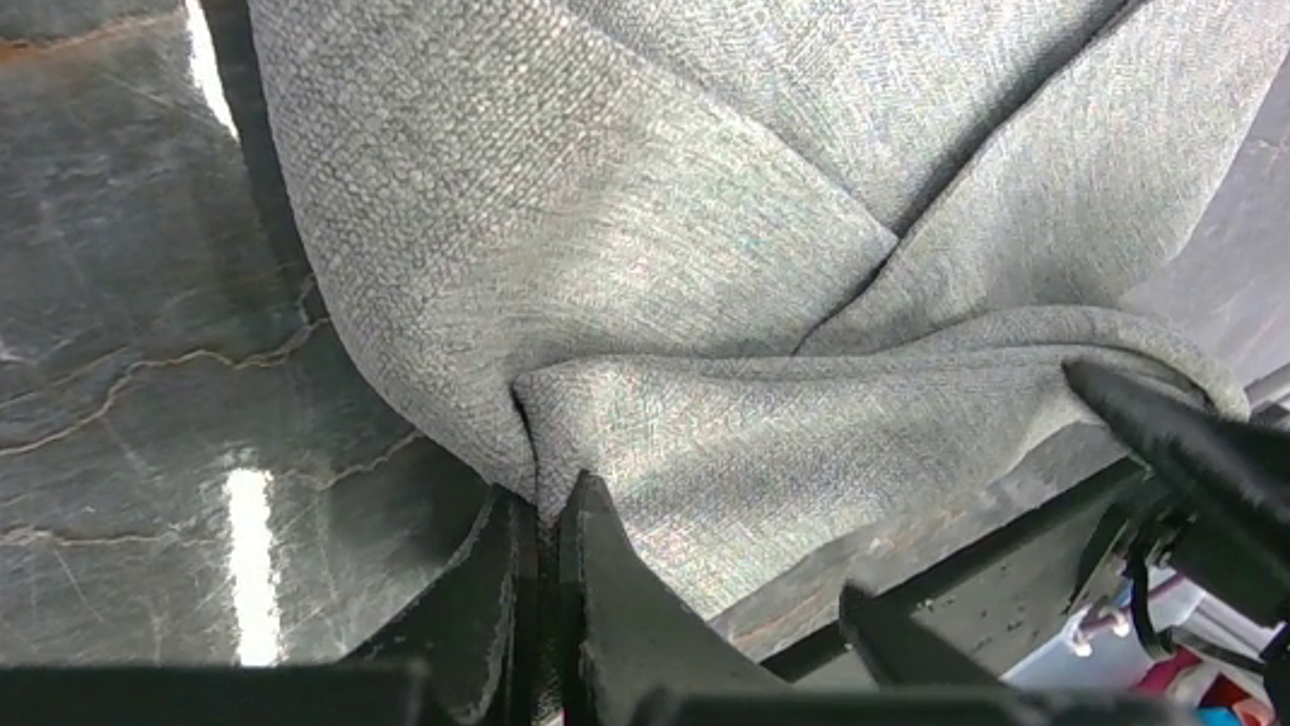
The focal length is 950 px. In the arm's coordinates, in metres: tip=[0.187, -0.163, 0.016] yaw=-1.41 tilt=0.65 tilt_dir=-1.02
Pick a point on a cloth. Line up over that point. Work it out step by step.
Cloth: pixel (734, 138)
Where the gripper would land: (512, 455)
Error right in the image ≈ 0.036 m
Error up in the image ≈ 0.049 m
Image right, in the arm's axes = (cos(yaw), sin(yaw)) = (cos(-1.41), sin(-1.41)) = (0.160, -0.987)
Image up, in the arm's axes = (-sin(yaw), cos(yaw)) = (0.987, 0.160)
Move = error right * image right + error up * image up = 0.036 * (0.160, -0.987) + 0.049 * (0.987, 0.160) = (0.054, -0.028) m
Goal = tip + move = (0.187, -0.163) + (0.054, -0.028) = (0.241, -0.191) m
Length of the move = sqrt(0.054^2 + (-0.028)^2) = 0.061 m
Already lined up (within 0.02 m)? 0.061 >= 0.02, so no
